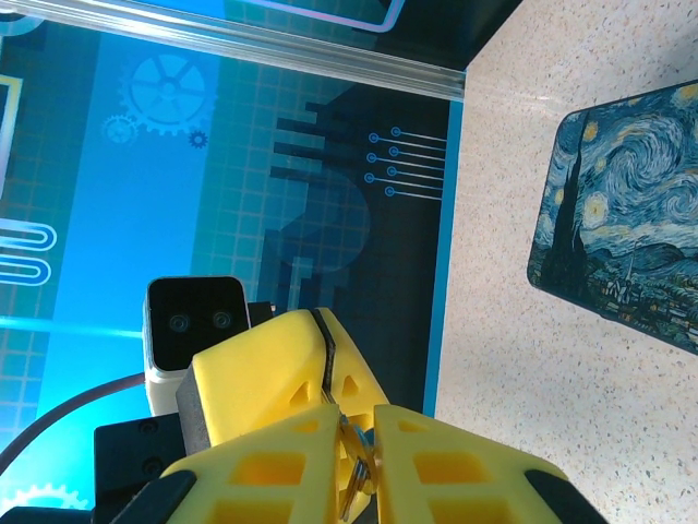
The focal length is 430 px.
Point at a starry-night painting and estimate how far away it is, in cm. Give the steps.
Position in the image: (622, 218)
Edge pixels: (612, 102), (612, 320)
Size in pixels = 320 − 102 = 218 px
Real size ≈ 13.4 cm
Depth = focal length × real size / size in pixels = 430 × 13.4 / 218 = 26.4 cm
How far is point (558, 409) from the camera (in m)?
0.384
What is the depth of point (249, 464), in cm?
7.0
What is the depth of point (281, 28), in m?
0.703
